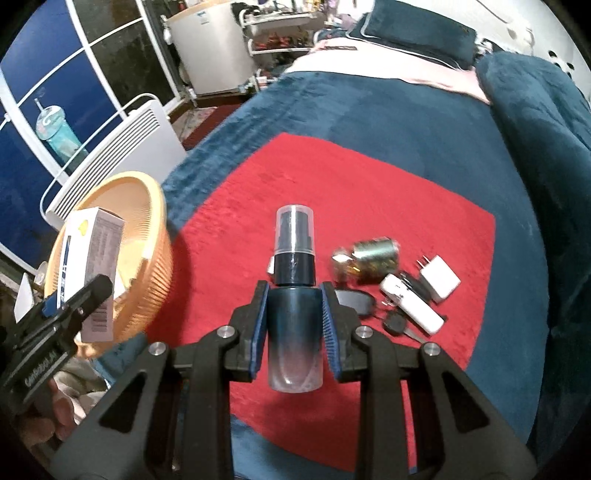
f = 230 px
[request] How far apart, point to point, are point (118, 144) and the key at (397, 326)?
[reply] That's roughly 1122 millimetres.
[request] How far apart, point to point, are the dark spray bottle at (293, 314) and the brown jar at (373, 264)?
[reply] That's roughly 170 millimetres.
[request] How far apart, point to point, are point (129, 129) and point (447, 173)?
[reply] That's roughly 1134 millimetres.
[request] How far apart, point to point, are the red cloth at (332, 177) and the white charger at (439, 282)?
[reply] That's roughly 225 millimetres.
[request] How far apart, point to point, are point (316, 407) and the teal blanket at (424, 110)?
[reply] That's roughly 673 millimetres.
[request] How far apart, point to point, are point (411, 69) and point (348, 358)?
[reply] That's roughly 1027 millimetres.
